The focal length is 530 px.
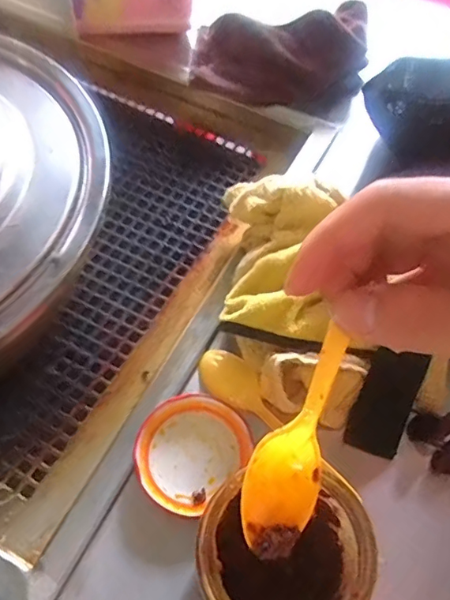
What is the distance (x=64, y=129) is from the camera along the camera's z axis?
333 mm

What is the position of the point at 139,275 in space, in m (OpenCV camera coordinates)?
(-0.067, -0.019, 0.413)

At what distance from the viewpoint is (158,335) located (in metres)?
0.39

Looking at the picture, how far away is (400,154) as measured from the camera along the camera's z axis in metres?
0.46

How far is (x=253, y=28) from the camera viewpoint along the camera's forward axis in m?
0.49

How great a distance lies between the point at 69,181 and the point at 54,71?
10.2 centimetres

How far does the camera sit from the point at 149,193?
457 millimetres

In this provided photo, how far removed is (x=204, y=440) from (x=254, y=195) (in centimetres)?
18.0

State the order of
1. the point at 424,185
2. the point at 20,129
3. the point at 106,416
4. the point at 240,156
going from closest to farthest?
the point at 424,185
the point at 20,129
the point at 106,416
the point at 240,156

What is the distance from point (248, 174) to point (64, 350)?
22.3cm

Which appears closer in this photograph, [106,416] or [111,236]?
[106,416]

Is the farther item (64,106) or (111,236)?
(111,236)

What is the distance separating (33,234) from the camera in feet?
0.95

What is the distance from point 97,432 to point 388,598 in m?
0.31

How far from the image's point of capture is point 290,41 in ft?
1.59

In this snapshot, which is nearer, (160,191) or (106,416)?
(106,416)

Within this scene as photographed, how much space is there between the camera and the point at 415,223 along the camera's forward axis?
7.47 inches

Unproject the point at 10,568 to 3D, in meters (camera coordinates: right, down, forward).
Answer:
(-0.117, 0.147, 0.293)

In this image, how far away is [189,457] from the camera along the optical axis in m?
0.33

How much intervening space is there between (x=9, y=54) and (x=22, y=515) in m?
0.30

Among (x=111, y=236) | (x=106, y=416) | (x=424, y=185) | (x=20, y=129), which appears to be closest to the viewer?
(x=424, y=185)

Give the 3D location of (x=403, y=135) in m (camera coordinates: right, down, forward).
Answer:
(0.154, -0.142, 0.450)
